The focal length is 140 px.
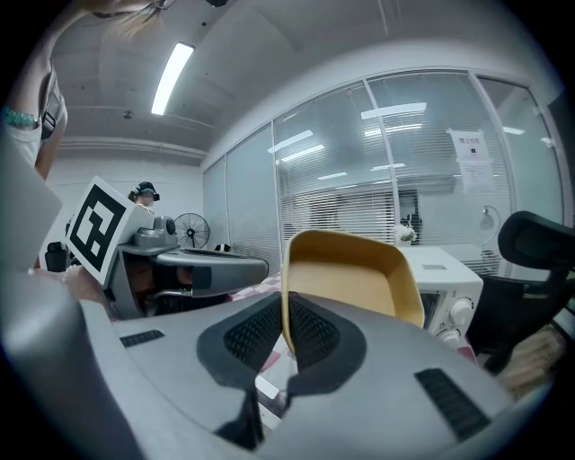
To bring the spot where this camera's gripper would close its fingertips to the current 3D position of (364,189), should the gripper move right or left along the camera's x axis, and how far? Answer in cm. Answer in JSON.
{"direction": "right", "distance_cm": 58.0}

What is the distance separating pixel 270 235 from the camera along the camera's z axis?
151.8cm

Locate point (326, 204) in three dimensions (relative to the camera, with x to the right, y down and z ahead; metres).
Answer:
(0.324, -0.198, 1.119)

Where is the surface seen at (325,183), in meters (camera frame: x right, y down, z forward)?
(0.318, -0.376, 1.106)

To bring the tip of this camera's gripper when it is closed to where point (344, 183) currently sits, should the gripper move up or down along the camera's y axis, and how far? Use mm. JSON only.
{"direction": "up", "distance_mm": 405}

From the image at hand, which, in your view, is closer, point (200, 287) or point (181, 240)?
point (200, 287)

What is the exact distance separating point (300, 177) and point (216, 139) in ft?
7.187

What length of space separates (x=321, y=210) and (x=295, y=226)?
312 mm

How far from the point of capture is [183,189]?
2.426m

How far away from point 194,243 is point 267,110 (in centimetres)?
263.7

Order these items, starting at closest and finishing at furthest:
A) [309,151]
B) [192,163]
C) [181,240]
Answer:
[309,151], [181,240], [192,163]

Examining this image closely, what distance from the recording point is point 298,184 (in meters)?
1.262

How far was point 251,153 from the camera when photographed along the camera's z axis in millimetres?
1639

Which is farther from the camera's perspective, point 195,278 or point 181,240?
point 181,240

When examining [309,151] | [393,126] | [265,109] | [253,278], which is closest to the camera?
[253,278]

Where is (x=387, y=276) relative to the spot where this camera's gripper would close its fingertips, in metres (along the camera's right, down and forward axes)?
(0.144, 0.014, 0.050)

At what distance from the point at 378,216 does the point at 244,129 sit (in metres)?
2.056

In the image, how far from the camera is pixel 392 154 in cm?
76.2

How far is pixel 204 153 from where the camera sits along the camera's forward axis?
2.474m

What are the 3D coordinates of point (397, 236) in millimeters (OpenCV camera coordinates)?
(568, 48, 594)

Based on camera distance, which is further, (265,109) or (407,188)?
(265,109)

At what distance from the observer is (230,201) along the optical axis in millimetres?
1978

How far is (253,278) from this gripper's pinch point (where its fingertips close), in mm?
30

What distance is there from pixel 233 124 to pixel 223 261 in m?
2.658

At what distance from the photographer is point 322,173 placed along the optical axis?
1.115 m

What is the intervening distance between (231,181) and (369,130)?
1.875m

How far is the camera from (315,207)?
1.181 meters
